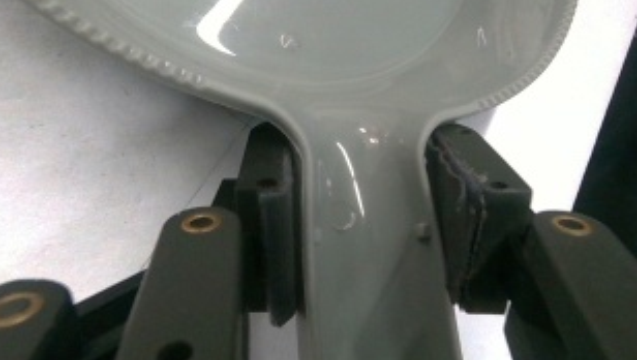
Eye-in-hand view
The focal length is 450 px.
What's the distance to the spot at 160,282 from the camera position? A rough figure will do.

6 cm

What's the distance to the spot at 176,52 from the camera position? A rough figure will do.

10 cm

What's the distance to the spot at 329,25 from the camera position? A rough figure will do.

12 cm

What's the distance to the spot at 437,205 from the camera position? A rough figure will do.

9 cm

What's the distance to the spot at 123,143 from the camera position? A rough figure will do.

10 cm

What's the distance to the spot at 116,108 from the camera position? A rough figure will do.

10 cm

